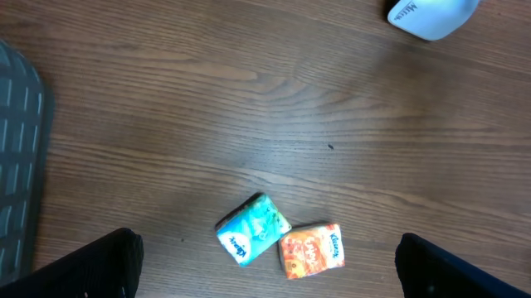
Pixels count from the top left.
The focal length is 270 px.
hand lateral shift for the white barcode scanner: Right: 20.8 centimeters
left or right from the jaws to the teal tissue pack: Left
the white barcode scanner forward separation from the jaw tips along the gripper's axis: 31.3 centimeters
